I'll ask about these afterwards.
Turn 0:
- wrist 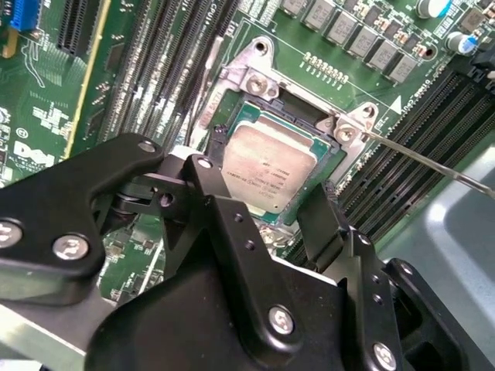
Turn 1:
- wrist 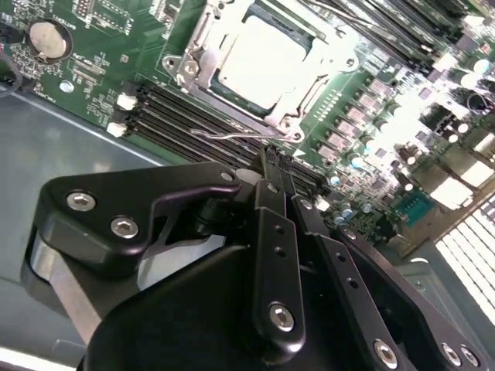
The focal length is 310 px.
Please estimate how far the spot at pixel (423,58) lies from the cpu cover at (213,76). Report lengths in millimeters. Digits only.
123
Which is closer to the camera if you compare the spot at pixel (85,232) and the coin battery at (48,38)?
spot at pixel (85,232)
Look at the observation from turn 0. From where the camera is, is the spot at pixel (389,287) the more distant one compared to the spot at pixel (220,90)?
no
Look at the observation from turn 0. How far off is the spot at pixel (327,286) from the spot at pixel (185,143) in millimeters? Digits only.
91
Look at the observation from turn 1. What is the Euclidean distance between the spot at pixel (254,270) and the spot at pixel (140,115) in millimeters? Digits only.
155
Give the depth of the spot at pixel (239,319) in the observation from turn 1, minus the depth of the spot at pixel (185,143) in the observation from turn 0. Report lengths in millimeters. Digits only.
-77
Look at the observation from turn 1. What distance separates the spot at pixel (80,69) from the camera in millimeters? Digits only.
189
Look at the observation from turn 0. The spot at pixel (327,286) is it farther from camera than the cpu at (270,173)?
no
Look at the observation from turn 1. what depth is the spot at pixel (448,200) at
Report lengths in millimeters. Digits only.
201
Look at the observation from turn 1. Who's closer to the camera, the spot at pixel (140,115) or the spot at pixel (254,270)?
spot at pixel (254,270)
